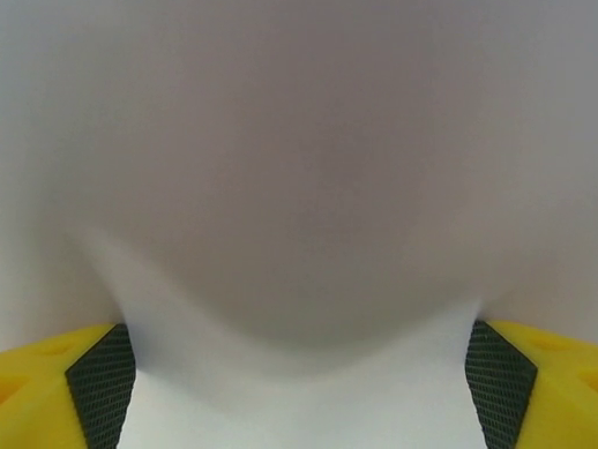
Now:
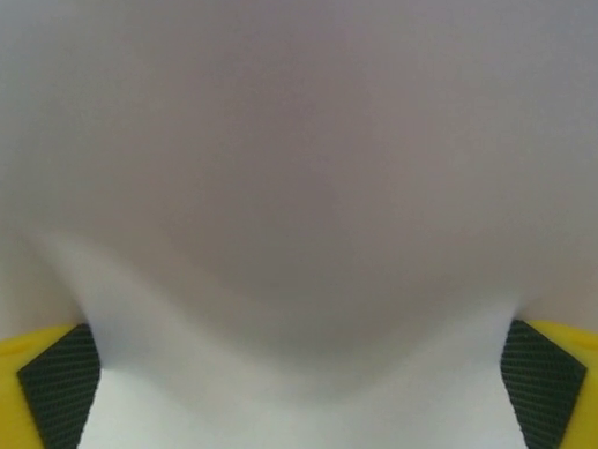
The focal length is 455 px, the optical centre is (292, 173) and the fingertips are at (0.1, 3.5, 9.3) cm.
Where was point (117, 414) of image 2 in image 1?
[150, 415]
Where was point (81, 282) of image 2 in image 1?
[121, 283]
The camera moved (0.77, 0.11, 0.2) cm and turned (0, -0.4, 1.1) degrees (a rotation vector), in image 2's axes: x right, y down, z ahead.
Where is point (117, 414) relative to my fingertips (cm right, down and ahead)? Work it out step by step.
Match in image 1: (150, 415)
Lens distortion: small
Without the rotation = (150, 415) rotated by (0, 0.4, -1.1) degrees = (158, 417)
Disparity in x = 158 - 117 = 41 px
Pixels from centre = 158 - 292 = -134 px
Depth = (focal length * move right - pixels from centre * move ahead) / disparity = (455 * 0.77 - (-134) * 0.2) / 41 = (350.35 - (-26.8)) / 41 = 377.15 / 41 = 9.2 cm
Right of the camera = (x - centre x) * depth / focal length = (117 - 292) * 9.2 / 455 = -3.5 cm
Down from the camera = (y - centre y) * depth / focal length = (414 - 173) * 9.2 / 455 = 4.9 cm
Offset = (right, down, depth) - fingertips = (-3.5, 4.9, 9.2) - (0.1, 3.5, 9.3) = (-3.6, 1.4, -0.1) cm
Between the fingers? maybe
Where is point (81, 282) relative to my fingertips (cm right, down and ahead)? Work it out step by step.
Match in image 1: (121, 283)
Lens distortion: small
Without the rotation = (121, 283) rotated by (0, 0.4, -1.1) degrees = (127, 286)
Disparity in x = 127 - 81 = 46 px
Pixels from centre = 127 - 292 = -165 px
Depth = (focal length * move right - pixels from centre * move ahead) / disparity = (455 * 0.77 - (-165) * 0.2) / 46 = (350.35 - (-33)) / 46 = 383.35 / 46 = 8.3 cm
Right of the camera = (x - centre x) * depth / focal length = (81 - 292) * 8.3 / 455 = -3.8 cm
Down from the camera = (y - centre y) * depth / focal length = (282 - 173) * 8.3 / 455 = 2.0 cm
Offset = (right, down, depth) - fingertips = (-3.8, 2.0, 8.3) - (0.1, 3.5, 9.3) = (-3.9, -1.5, -1.0) cm
Between the fingers? no
